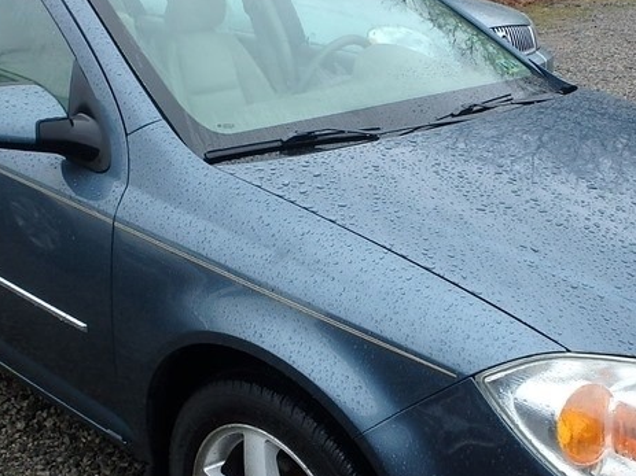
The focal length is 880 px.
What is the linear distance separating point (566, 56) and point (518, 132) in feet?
25.8

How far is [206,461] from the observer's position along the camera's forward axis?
81.5 inches

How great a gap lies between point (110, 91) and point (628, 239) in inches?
50.0

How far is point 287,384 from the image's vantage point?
1815mm

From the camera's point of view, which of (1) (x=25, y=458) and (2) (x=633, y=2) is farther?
(2) (x=633, y=2)

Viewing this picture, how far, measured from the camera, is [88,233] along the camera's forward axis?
2176 mm

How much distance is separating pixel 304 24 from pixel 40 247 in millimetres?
1036

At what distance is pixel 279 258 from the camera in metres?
1.81

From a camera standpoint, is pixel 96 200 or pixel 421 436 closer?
pixel 421 436

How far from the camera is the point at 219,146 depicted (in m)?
2.11

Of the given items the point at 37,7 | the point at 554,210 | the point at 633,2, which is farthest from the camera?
the point at 633,2

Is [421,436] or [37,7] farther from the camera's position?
[37,7]

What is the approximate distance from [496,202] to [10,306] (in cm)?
144

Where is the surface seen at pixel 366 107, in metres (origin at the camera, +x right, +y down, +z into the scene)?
(0.13, -0.35, 2.39)

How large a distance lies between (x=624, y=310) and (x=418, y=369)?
1.31 feet

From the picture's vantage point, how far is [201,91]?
2260mm

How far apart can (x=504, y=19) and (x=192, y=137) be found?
4300mm

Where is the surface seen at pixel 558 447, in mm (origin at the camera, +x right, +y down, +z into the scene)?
(415, 362, 1481)

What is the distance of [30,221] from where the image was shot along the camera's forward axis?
2.35 m

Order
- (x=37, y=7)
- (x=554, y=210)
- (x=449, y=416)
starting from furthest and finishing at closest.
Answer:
(x=37, y=7), (x=554, y=210), (x=449, y=416)

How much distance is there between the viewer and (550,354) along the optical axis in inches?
59.3

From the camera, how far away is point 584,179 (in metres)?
2.10

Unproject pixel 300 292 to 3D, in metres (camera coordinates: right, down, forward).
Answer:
(-0.03, 0.11, 1.75)
